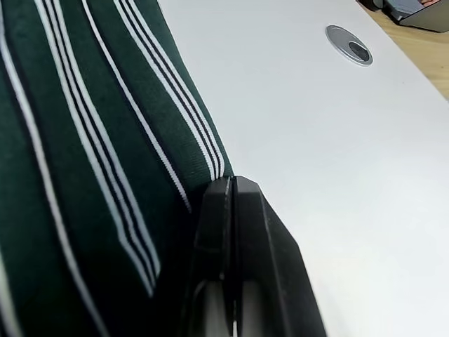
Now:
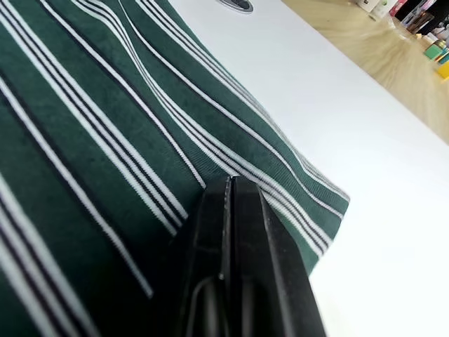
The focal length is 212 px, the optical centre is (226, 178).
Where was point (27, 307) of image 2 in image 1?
out of view
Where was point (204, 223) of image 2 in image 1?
on the gripper
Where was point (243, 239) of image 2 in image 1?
on the gripper
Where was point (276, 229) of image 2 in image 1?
on the gripper
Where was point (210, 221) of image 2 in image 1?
on the gripper
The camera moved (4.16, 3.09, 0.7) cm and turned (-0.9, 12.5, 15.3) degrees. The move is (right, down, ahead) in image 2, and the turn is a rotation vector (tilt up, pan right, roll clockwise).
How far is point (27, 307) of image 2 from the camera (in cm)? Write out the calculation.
Same point in image 1: out of view, so can't triangulate
Estimated depth ≈ 6.7 cm
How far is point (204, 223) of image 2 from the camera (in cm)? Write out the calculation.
Same point in image 1: it moves with the camera, so can't triangulate
Estimated depth ≈ 6.5 cm
